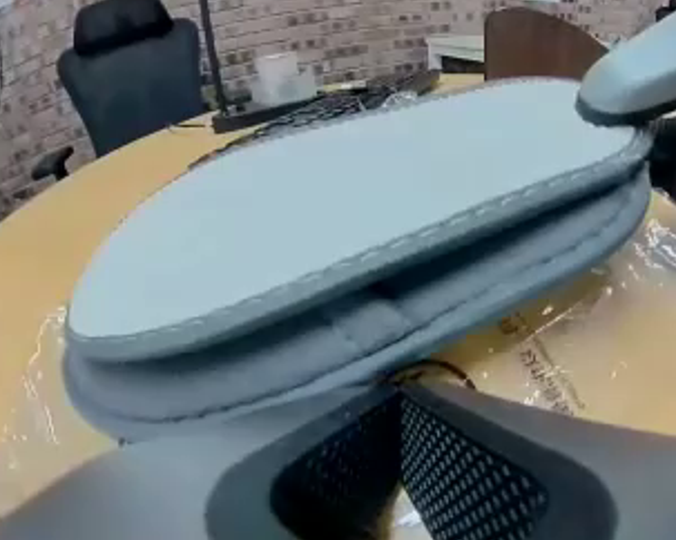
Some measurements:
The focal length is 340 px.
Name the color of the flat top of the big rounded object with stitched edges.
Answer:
Pale blue
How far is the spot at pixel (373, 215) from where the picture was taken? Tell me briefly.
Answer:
About 9.0 cm from the camera.
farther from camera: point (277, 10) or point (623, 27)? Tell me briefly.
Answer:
Point (623, 27), it's more distant.
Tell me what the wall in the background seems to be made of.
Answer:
Brick, or brick-patterned covering
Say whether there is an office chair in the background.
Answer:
Yes, there is a dark office chair at the upper left.
